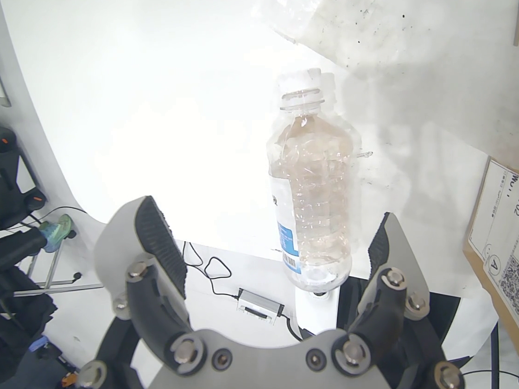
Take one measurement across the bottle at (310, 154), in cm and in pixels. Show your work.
True size ≈ 18.8 cm
Edges: (310, 69), (310, 291)
Apparent size = 291 - 69 = 222 px
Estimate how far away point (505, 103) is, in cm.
14.6
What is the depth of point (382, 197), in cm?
20.7
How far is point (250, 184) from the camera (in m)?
0.242
